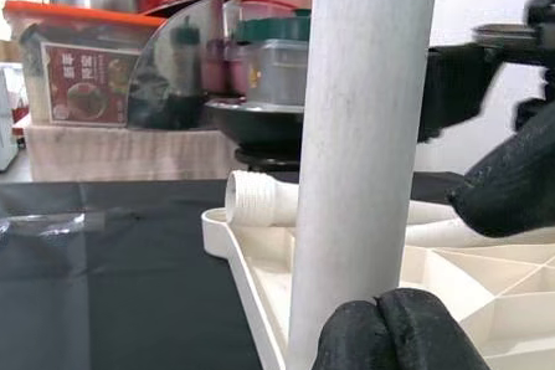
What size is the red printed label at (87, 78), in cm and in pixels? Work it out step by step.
Real span ≈ 16.2 cm
Edges: (84, 124), (90, 47)
Span in the image = √((90 - 84)² + (124 - 47)²) = 77 px
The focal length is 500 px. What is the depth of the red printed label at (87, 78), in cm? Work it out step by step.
Distance = focal length × real span / span in the image = 500 × 16.2 / 77 = 105.2 cm
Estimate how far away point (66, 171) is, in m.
1.095
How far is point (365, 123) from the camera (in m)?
0.110
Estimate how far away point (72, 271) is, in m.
0.411
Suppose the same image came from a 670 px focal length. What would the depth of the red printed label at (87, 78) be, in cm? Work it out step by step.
Distance = focal length × real span / span in the image = 670 × 16.2 / 77 = 141.0 cm
